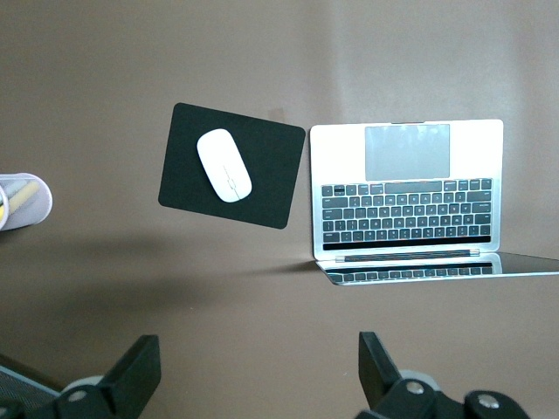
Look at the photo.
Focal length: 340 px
fingertip-to-silver-grey laptop at (406, 194) displacement ... 20.5 centimeters right; 6.0 centimeters up; 37.4 centimeters forward.
claw tip to the keyboard at (422, 213) distance ... 44.3 centimeters.
